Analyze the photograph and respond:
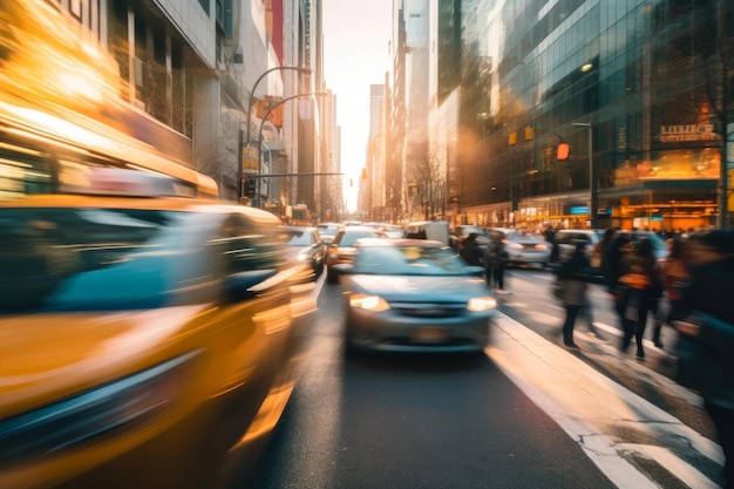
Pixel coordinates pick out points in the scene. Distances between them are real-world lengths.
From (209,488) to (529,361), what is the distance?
187 inches

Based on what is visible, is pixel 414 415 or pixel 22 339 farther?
pixel 414 415

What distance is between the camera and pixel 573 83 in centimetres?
4219

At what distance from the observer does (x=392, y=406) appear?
4578mm

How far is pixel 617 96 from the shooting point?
3697 cm

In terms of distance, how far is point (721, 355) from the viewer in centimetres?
277

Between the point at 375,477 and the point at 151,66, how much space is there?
1098 inches

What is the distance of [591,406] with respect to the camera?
15.3 feet

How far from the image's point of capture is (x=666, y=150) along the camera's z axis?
3388 cm

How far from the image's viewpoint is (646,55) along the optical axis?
3388cm

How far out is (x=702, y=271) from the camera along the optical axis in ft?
9.66

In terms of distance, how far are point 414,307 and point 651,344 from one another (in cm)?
418

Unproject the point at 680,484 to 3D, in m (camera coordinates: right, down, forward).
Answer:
(1.99, 1.52, 3.16)

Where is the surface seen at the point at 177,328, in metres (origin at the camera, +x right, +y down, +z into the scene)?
(-0.91, 0.41, 2.41)

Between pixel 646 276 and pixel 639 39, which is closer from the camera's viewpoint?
pixel 646 276

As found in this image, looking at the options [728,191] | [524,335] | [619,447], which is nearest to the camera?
[619,447]

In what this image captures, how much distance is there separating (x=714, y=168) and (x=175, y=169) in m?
35.4

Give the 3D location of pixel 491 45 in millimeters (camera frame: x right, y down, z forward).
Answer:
(15217, -24291, 60812)

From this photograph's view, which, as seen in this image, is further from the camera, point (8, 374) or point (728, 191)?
point (728, 191)

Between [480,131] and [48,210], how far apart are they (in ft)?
217

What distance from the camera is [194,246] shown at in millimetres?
3090

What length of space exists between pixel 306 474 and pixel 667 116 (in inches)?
1474

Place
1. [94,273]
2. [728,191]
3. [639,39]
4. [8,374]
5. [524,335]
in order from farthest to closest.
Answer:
[639,39] → [728,191] → [524,335] → [94,273] → [8,374]
